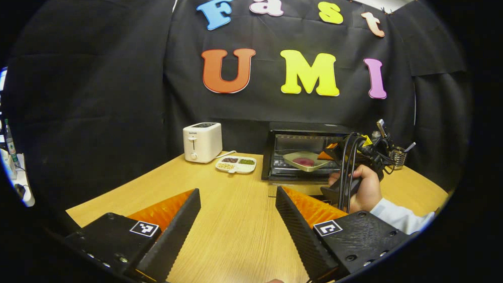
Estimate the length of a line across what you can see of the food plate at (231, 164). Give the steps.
Real span ≈ 14.8 cm
Edges: (216, 163), (255, 166)
Span in pixels = √((255 − 216)² + (166 − 163)²) = 39 px
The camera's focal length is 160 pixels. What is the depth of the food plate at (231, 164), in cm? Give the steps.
Distance = focal length × real span / span in pixels = 160 × 14.8 / 39 = 60.7 cm
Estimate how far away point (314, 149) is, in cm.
61.8
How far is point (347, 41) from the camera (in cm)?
70.4
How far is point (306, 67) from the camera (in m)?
0.763
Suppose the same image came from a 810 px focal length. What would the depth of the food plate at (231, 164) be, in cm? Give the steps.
Distance = focal length × real span / span in pixels = 810 × 14.8 / 39 = 307.4 cm
